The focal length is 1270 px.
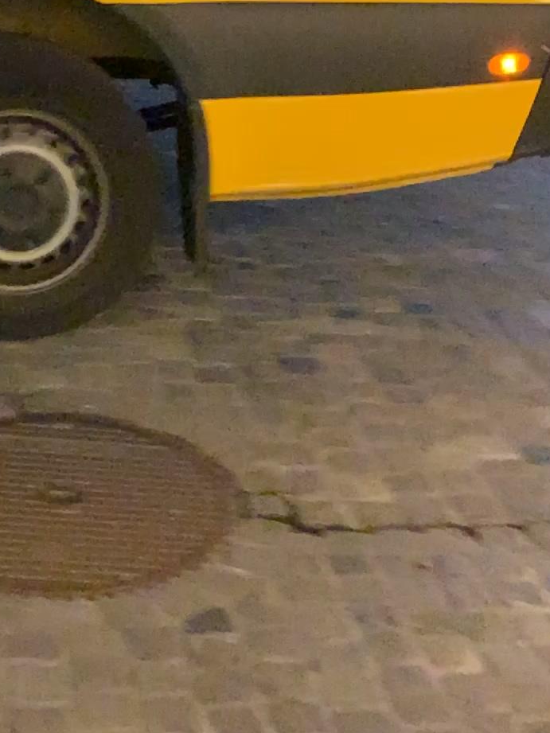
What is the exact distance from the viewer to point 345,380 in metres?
3.11

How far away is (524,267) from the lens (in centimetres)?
392

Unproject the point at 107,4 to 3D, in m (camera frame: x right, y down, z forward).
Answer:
(-0.37, -0.79, 2.84)

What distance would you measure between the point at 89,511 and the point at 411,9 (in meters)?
1.46

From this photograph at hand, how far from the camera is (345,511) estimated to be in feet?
8.40

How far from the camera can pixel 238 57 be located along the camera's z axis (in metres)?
3.13

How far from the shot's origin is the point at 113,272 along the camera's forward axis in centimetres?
319

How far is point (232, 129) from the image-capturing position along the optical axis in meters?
3.18

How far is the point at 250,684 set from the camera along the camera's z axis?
200cm

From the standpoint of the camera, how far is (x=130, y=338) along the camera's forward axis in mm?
3218

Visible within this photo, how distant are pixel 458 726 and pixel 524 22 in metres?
1.93

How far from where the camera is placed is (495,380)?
10.5ft

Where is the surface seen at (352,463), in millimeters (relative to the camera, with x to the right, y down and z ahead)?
(165, 211, 2744)

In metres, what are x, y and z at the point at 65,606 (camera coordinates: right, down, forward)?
(-0.36, 0.42, 2.16)
